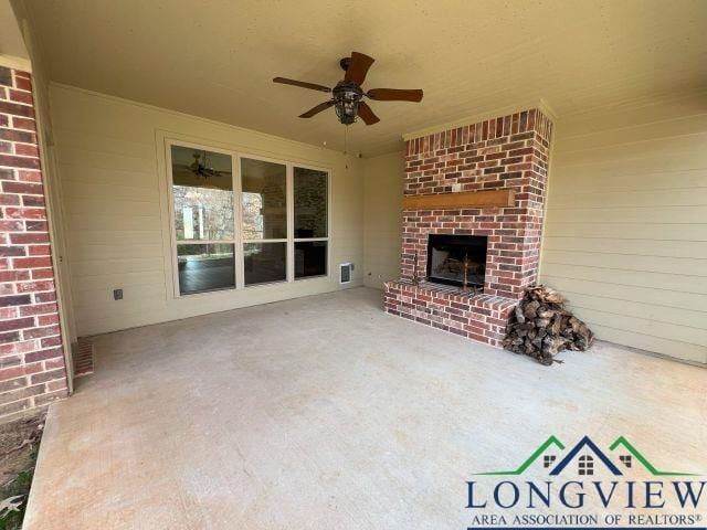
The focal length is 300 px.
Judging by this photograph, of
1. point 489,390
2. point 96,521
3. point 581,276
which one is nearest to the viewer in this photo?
point 96,521

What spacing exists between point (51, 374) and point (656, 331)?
5.30m

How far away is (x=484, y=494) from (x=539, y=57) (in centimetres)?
303

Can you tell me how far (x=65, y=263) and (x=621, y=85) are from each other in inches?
215

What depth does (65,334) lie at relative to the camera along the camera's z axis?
218 centimetres

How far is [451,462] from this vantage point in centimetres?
162

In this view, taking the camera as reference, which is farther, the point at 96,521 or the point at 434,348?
the point at 434,348

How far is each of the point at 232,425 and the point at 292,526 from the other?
2.62 ft

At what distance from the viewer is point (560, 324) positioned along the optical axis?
3221mm

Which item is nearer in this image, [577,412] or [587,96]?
[577,412]

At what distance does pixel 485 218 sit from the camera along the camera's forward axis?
141 inches

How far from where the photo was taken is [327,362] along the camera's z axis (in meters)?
2.73

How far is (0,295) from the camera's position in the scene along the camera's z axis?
1.85 meters

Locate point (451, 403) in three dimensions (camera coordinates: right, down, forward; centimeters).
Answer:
(70, 100, 214)

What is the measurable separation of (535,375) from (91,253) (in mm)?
4621

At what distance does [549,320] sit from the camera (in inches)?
123

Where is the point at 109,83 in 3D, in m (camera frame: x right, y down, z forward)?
(-2.41, -1.79, 2.93)

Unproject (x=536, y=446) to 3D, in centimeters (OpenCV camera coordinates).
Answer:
(107, 106, 173)

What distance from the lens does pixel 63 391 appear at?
2.12 metres

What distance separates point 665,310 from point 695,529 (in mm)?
2475

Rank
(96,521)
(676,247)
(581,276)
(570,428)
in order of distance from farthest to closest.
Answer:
(581,276) → (676,247) → (570,428) → (96,521)

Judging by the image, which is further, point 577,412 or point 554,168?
point 554,168

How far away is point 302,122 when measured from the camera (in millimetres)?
3879
